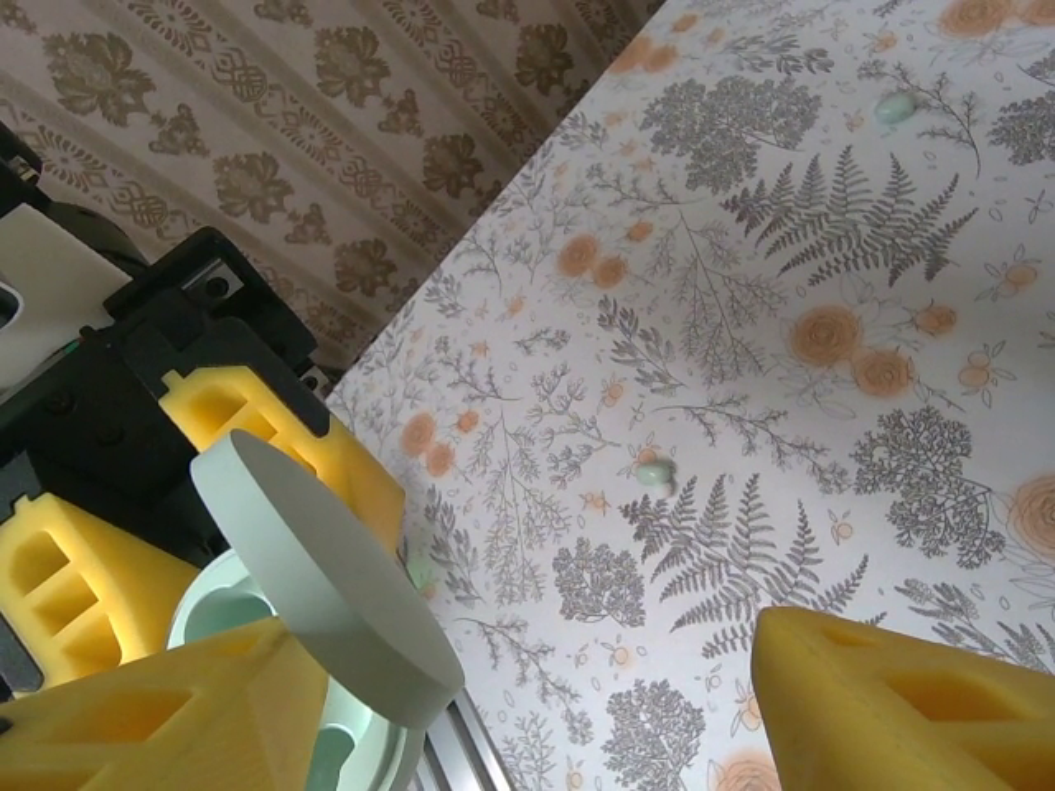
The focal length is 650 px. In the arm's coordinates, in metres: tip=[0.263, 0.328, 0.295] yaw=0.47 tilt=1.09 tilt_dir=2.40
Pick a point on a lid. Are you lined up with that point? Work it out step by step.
Lid: pixel (322, 577)
Going straight down, the gripper lands at: (875, 729)
Error right in the picture: about -0.012 m
Error up in the picture: about 0.004 m
Picture right, in the arm's axes = (cos(yaw), sin(yaw)) = (cos(0.47), sin(0.47)) = (0.892, 0.453)
Picture up, in the arm's axes = (-sin(yaw), cos(yaw)) = (-0.453, 0.892)
Move = error right * picture right + error up * picture up = -0.012 * (0.892, 0.453) + 0.004 * (-0.453, 0.892) = (-0.013, -0.002) m
Goal = tip + move = (0.263, 0.328) + (-0.013, -0.002) = (0.250, 0.326) m
Length of the move = sqrt((-0.013)^2 + (-0.002)^2) = 0.013 m
Lined up (within 0.02 m)? 0.013 < 0.02, so yes
